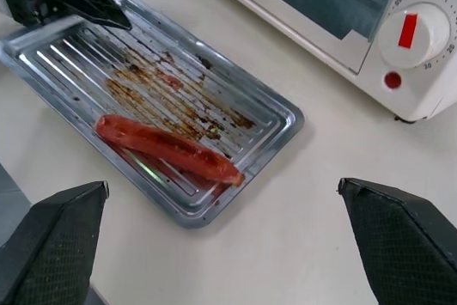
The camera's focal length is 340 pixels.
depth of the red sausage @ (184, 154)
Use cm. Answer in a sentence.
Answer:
The red sausage @ (184, 154) has a depth from the camera of 25.9 centimetres.
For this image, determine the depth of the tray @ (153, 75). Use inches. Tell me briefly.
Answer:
The camera is separated from the tray @ (153, 75) by 13.0 inches.
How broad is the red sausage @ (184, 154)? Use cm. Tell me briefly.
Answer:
Edge to edge, the red sausage @ (184, 154) spans 2.1 centimetres.
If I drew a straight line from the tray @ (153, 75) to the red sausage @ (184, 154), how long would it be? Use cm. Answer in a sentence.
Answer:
In the real scene, the tray @ (153, 75) and the red sausage @ (184, 154) are separated by 11.3 centimetres, point to point.
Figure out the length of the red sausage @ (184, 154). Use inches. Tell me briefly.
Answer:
Physically, the red sausage @ (184, 154) is about 4.9 inches in length.
